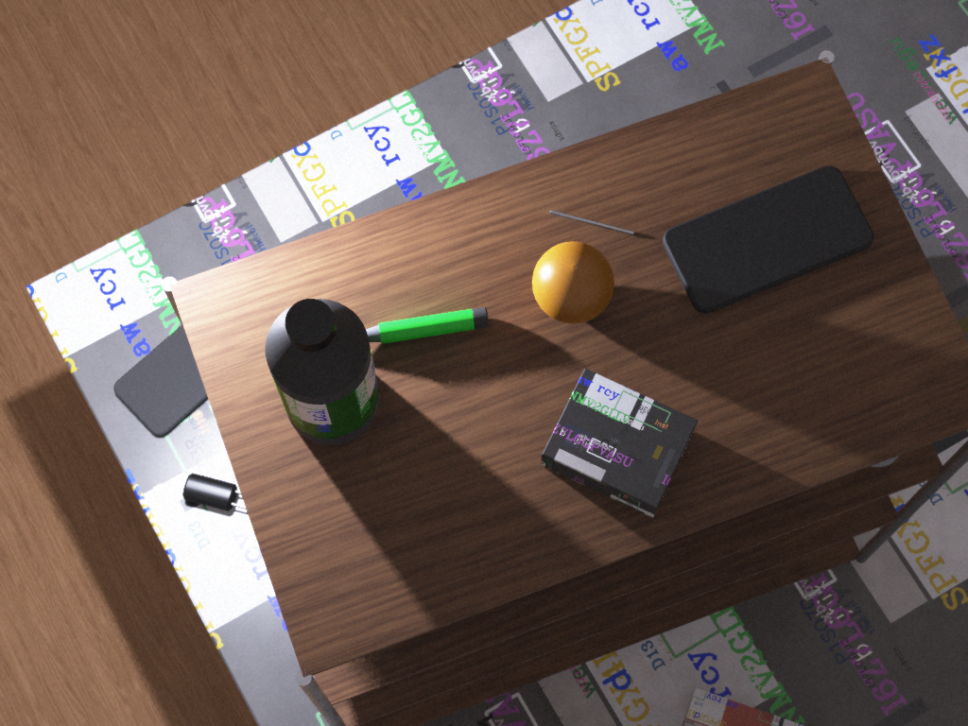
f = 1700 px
Q: What would you say the width of the phone at (768, 239) is? Give it in millimeters. Number only.
A: 68
Q: The plug at (211, 492) and the phone at (768, 239): which is further from the camera?
A: plug
Q: If you measured the phone at (768, 239) with a tape, what would you get along its longest side? Give it in millimeters. Number only.
A: 141
Q: Could you estimate how far the marker at (429, 325) is from the camera? Give it in millimeters. Number only.
A: 1185
Q: What's the range from the camera to the bottle at (323, 371)? Give it in millimeters. Number only.
A: 1056
